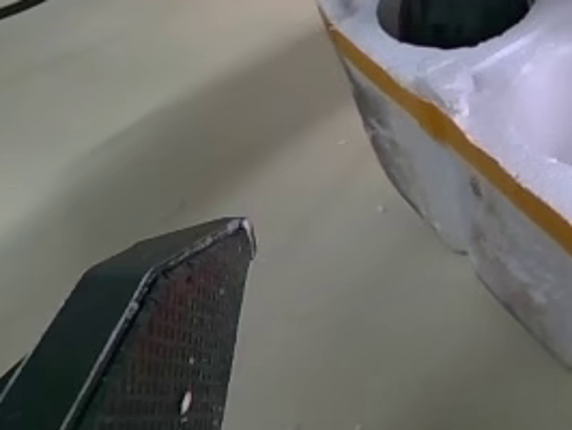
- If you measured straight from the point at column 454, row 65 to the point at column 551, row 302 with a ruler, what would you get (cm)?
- about 9.1 centimeters
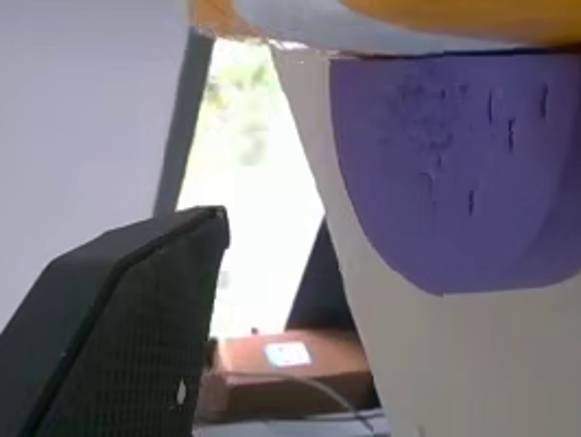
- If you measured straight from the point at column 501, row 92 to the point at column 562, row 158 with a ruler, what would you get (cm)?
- about 1.7 centimeters
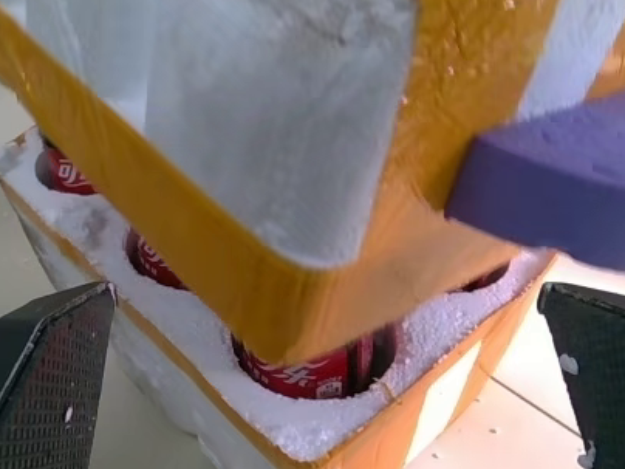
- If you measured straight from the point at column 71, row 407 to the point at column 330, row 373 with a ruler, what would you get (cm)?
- about 13.9 centimeters
